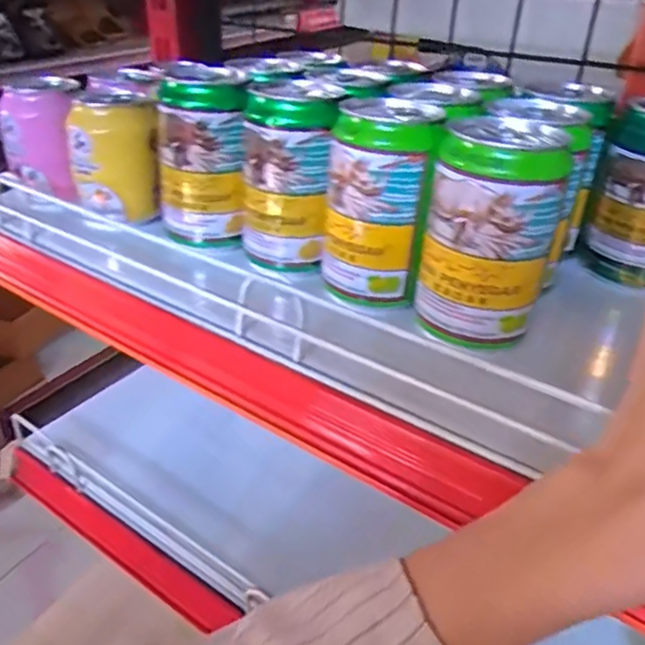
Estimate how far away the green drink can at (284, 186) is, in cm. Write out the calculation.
Edges: (296, 79), (274, 269)
True size ≈ 12.3 cm
Size in pixels = √((296 − 274)² + (269 − 79)²) = 191 px
Focal length ≈ 600 px
Depth = focal length × true size / size in pixels = 600 × 12.3 / 191 = 38.6 cm
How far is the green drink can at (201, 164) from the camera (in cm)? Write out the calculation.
Edges: (204, 63), (198, 246)
True size ≈ 12.4 cm
Size in pixels = √((204 − 198)² + (246 − 63)²) = 183 px
Depth = focal length × true size / size in pixels = 600 × 12.4 / 183 = 40.7 cm
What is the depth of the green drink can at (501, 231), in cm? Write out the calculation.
Edges: (513, 118), (464, 345)
True size ≈ 12.3 cm
Size in pixels = √((513 − 464)² + (345 − 118)²) = 232 px
Depth = focal length × true size / size in pixels = 600 × 12.3 / 232 = 31.8 cm
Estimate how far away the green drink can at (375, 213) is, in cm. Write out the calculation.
Edges: (394, 98), (354, 303)
True size ≈ 12.2 cm
Size in pixels = √((394 − 354)² + (303 − 98)²) = 209 px
Depth = focal length × true size / size in pixels = 600 × 12.2 / 209 = 35.0 cm
